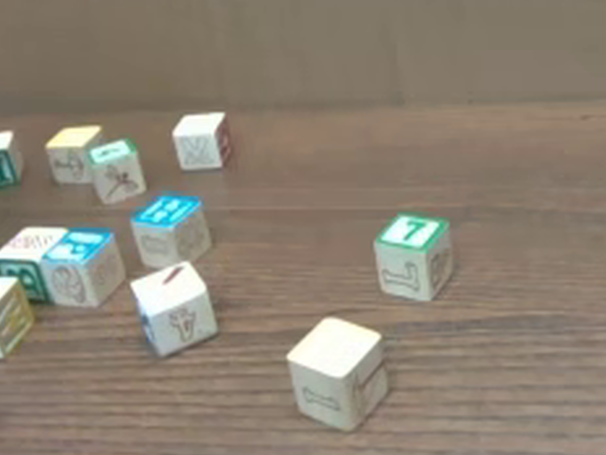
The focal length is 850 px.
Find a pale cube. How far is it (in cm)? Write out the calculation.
Location: (335, 362)
Opposite edges: (303, 410), (378, 334)
Span in pixels = √((378 − 303)² + (410 − 334)²) = 107 px
Real span ≈ 4.6 cm
Distance from the camera = focal length × real span / span in pixels = 850 × 4.6 / 107 = 36.5 cm
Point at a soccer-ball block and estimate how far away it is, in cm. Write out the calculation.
Location: (411, 247)
Opposite edges: (414, 215), (414, 299)
Span in pixels = 299 − 215 = 84 px
Real span ≈ 4.2 cm
Distance from the camera = focal length × real span / span in pixels = 850 × 4.2 / 84 = 42.5 cm
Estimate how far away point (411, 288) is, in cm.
42.5
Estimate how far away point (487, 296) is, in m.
0.422
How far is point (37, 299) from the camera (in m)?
0.463
